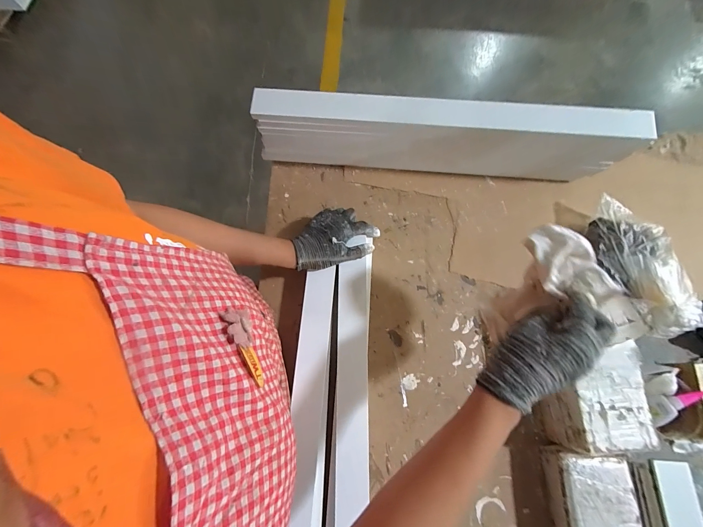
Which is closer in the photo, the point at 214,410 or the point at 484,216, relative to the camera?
the point at 214,410

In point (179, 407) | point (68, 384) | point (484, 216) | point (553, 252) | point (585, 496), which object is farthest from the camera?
point (484, 216)

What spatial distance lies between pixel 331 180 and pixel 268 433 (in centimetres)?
51.0

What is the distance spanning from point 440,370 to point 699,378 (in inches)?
15.29

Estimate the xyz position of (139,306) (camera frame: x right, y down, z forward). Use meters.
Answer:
(-0.131, 0.026, 0.184)

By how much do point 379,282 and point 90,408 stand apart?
1.522 ft

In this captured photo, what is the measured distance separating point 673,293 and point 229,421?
2.240ft

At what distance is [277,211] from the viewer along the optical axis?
0.614 meters

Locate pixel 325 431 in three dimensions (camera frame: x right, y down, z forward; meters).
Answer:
(-0.039, 0.255, 0.453)

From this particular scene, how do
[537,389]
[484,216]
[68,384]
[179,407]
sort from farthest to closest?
1. [484,216]
2. [537,389]
3. [179,407]
4. [68,384]

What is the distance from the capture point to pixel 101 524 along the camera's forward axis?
0.143 meters

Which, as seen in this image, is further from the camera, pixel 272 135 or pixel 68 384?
pixel 272 135

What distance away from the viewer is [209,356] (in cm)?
20.5

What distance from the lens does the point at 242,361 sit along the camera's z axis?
23.1 cm

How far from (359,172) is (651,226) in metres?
0.537

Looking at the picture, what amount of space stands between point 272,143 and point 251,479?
538 millimetres

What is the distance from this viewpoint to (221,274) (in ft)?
0.875

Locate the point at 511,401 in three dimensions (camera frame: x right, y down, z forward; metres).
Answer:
(0.157, 0.136, 0.293)

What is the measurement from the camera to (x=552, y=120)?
481 mm

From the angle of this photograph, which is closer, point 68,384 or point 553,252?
point 68,384

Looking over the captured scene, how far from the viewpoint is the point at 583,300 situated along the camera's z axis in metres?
0.314

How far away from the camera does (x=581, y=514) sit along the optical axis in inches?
16.61

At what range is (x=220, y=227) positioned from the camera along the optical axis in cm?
44.6
